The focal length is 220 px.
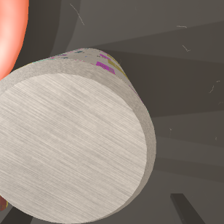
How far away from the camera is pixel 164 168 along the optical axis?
21.9 cm

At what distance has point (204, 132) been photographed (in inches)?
8.24

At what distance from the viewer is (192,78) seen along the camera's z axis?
0.637 ft

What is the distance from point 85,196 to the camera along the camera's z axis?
0.082 m

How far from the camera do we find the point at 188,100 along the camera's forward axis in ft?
0.656

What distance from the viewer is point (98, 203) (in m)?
0.083

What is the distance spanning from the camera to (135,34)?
0.182 metres

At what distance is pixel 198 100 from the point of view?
20.0cm
